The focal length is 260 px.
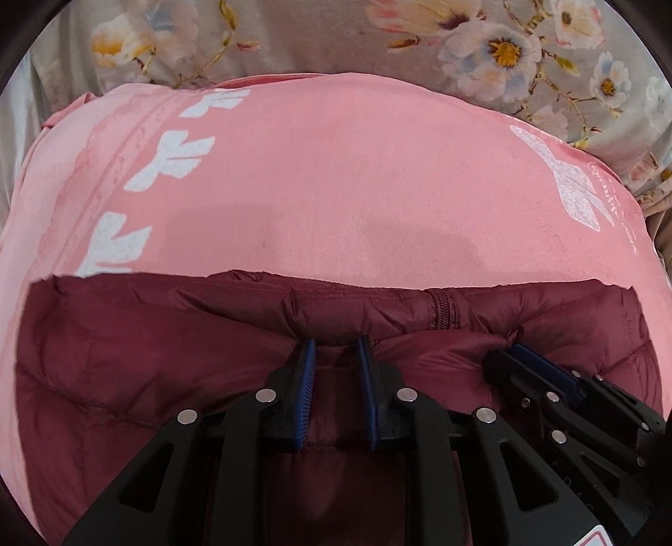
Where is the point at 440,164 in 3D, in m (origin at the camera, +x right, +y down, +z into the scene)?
(0.114, -0.130, 0.251)

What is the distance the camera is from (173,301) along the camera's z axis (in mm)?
121

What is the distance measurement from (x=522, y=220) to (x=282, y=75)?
1.446 ft

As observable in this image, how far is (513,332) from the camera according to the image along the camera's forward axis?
131 mm

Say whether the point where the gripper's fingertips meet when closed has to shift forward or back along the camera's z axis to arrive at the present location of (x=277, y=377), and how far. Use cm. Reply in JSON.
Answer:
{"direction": "back", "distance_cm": 4.2}

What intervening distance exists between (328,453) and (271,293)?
0.261ft

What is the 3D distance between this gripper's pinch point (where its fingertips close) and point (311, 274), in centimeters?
6.0

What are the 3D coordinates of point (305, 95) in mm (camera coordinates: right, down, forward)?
(-46, -270, 305)

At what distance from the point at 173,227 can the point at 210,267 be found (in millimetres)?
62

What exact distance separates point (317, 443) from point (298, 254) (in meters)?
0.12

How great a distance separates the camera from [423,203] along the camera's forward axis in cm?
22.0

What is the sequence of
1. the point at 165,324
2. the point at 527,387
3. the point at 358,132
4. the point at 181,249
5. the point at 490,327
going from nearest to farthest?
1. the point at 527,387
2. the point at 165,324
3. the point at 490,327
4. the point at 181,249
5. the point at 358,132

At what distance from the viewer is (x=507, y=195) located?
23.8cm

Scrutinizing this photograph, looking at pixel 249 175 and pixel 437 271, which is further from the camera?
pixel 249 175

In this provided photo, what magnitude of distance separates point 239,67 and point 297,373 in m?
0.51

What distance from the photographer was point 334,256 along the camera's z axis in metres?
0.18

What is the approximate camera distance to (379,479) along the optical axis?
0.281ft

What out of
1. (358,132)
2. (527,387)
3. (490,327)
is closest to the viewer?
(527,387)

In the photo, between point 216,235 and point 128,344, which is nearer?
point 128,344

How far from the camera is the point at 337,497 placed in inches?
3.11

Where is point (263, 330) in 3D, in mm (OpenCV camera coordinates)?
(-36, 24, 123)

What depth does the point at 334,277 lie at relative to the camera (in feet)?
0.57

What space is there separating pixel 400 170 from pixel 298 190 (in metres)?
0.10

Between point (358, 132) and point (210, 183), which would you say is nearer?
point (210, 183)

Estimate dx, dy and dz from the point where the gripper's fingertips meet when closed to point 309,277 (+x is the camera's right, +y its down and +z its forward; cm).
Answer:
(-1.8, -3.7, 4.0)

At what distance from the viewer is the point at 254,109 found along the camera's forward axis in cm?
28.6

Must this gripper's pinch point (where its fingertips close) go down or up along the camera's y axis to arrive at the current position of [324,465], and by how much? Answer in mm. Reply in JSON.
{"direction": "down", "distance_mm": 42}
